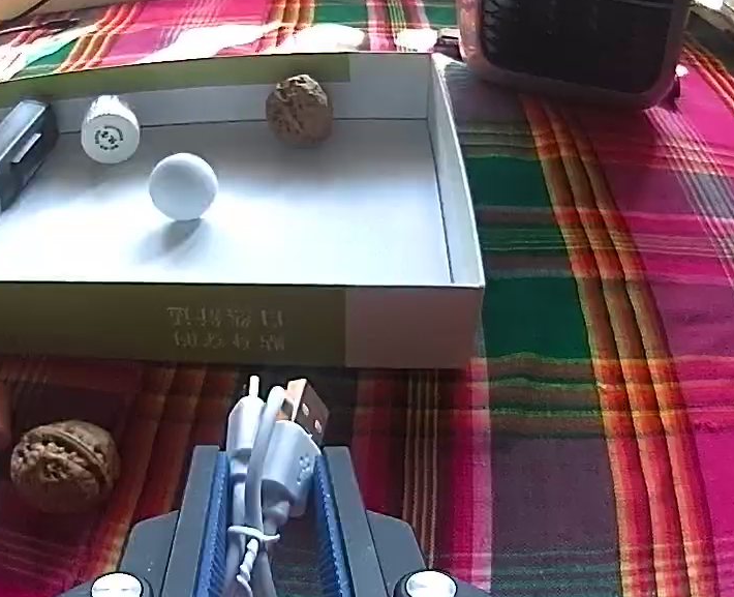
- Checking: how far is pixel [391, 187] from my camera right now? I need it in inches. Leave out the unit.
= 9.9
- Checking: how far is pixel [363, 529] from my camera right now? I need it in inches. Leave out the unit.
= 3.6
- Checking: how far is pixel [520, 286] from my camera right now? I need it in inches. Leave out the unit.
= 8.6
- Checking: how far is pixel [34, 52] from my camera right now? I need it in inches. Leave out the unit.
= 14.7
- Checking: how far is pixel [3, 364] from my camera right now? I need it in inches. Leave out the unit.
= 7.5
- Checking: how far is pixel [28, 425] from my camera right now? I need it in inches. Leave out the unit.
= 6.9
